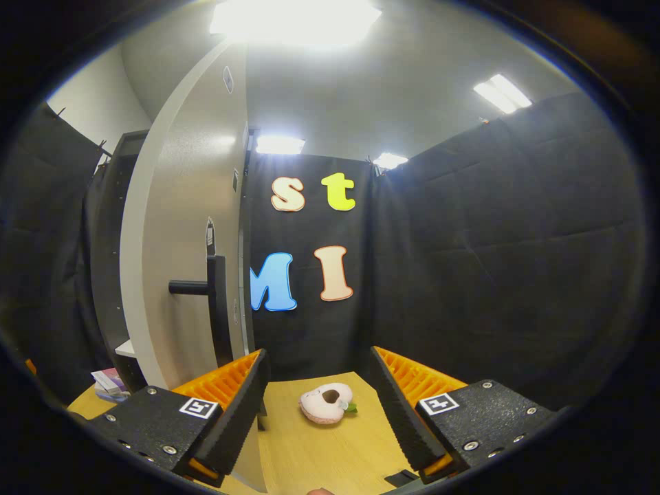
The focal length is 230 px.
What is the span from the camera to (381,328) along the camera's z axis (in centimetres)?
103.8

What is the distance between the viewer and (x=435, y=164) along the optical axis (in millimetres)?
969

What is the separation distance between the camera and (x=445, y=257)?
85.4 centimetres

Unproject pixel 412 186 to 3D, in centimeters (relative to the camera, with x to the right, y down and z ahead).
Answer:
(44.7, -37.3, 109.5)

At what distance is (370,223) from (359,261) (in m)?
0.274

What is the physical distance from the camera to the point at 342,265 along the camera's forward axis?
1.112 metres

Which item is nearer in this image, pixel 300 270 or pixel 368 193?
pixel 300 270

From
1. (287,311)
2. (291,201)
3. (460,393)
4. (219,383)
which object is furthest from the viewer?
(291,201)

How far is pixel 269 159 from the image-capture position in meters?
1.194

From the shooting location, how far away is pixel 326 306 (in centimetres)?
102.9

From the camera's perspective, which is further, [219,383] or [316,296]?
[316,296]

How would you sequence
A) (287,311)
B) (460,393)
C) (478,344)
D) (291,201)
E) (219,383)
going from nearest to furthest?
(460,393) → (219,383) → (478,344) → (287,311) → (291,201)

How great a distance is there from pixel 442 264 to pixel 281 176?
98.2 centimetres

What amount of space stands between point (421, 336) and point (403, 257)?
44.0 centimetres

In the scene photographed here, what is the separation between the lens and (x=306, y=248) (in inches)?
42.54

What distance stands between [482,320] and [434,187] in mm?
718

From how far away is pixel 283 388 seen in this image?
2.340 feet

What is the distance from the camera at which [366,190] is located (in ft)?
4.341

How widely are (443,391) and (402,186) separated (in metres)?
1.232

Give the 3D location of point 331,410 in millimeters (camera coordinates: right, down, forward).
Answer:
(13, 527, 469)

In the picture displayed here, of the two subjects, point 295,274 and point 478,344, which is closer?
point 478,344

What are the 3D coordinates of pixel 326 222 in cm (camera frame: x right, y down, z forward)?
(-1.6, -15.1, 116.5)

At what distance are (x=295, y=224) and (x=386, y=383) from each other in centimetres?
105.1
